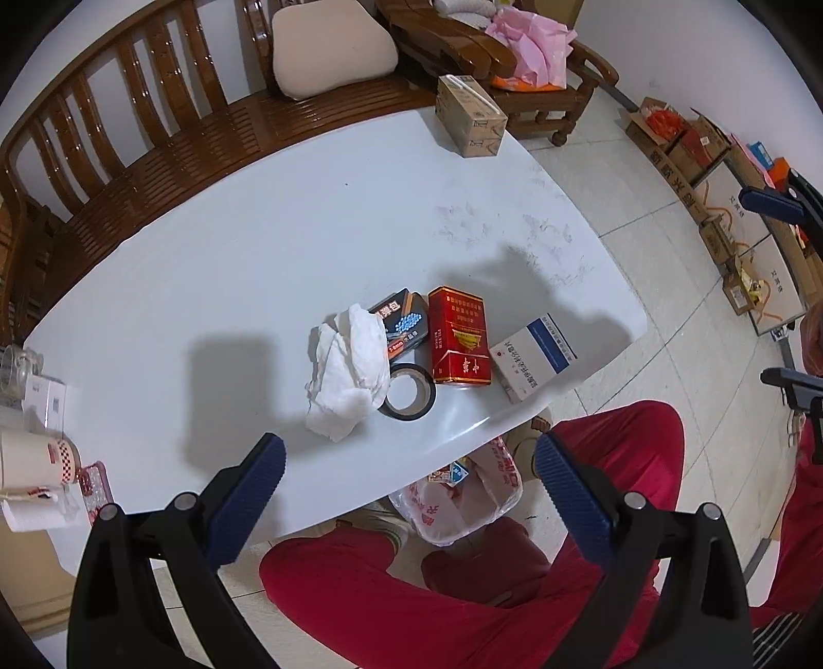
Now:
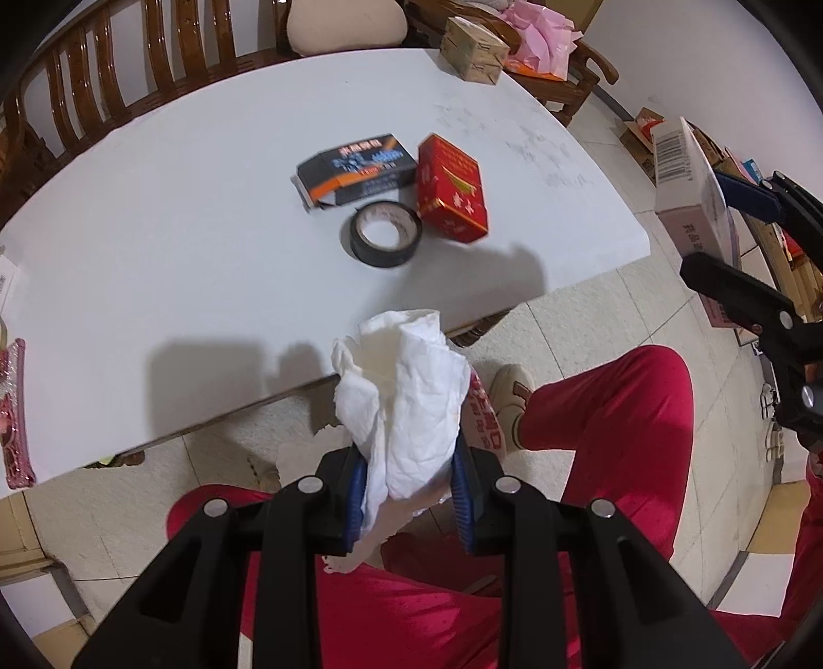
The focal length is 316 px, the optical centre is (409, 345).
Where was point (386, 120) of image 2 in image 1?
[393, 244]
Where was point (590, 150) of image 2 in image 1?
[596, 150]
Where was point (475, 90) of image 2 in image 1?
[476, 169]
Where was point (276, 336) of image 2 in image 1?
[336, 478]
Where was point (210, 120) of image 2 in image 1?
[222, 245]
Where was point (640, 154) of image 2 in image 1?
[647, 146]
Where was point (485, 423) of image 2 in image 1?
[504, 464]
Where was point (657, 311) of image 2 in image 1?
[671, 317]
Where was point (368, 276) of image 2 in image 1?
[397, 427]
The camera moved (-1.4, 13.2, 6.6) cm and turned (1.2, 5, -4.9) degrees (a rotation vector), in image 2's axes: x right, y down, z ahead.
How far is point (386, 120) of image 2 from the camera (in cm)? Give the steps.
In image 1: (393, 244)
Lens distortion: too large to triangulate
Depth ≈ 28.0 cm
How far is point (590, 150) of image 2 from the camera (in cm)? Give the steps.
In image 1: (596, 150)
Lens distortion: too large to triangulate
Depth ≈ 122.4 cm
